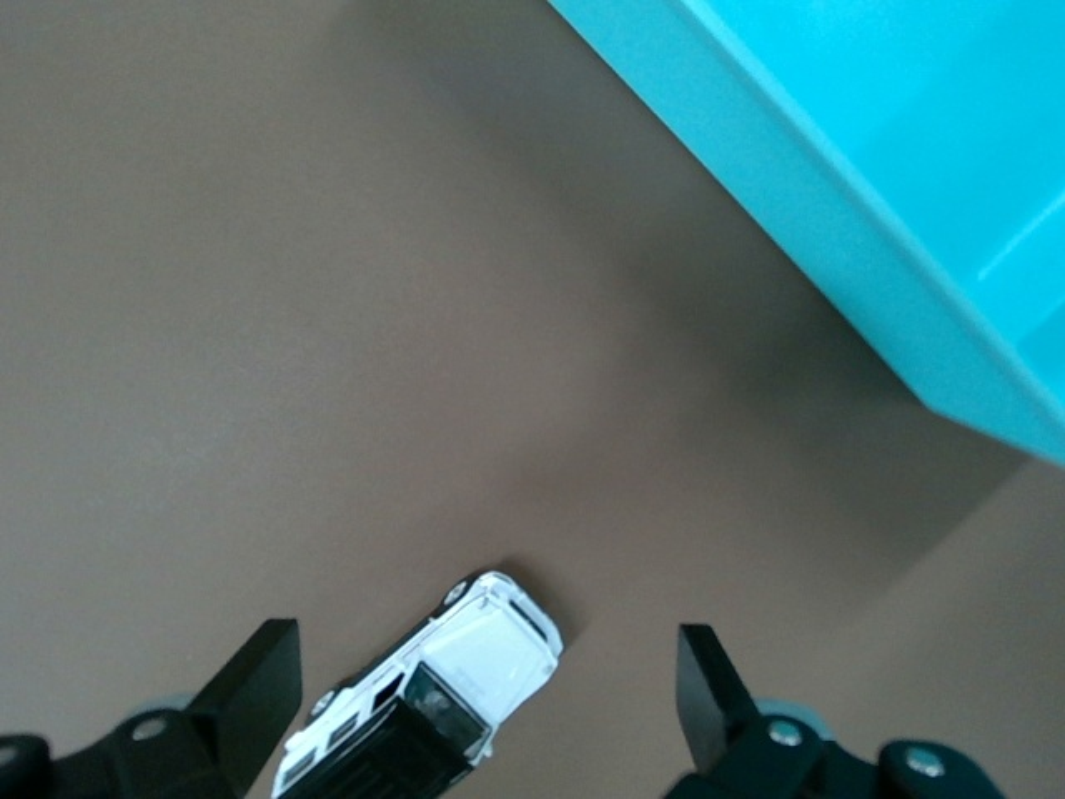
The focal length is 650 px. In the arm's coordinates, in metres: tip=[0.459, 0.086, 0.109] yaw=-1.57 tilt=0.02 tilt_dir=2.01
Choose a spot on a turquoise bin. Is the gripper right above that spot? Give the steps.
Turquoise bin: at (886, 133)
Spot straight below the gripper: (513, 507)
Gap right in the image ~ 0.152 m
Gap up in the image ~ 0.153 m
Image right, in the arm's axes = (cos(yaw), sin(yaw)) = (cos(-1.57), sin(-1.57)) = (0.001, -1.000)
Image up, in the arm's axes = (-sin(yaw), cos(yaw)) = (1.000, 0.001)
Move = gap right * image right + gap up * image up = 0.152 * (0.001, -1.000) + 0.153 * (1.000, 0.001) = (0.153, -0.152) m
Target = tip + move = (0.459, 0.086) + (0.153, -0.152) = (0.612, -0.066) m
Length of the move = sqrt(0.153**2 + (-0.152)**2) = 0.216 m
Lined up (within 0.02 m)? 0.216 >= 0.02, so no
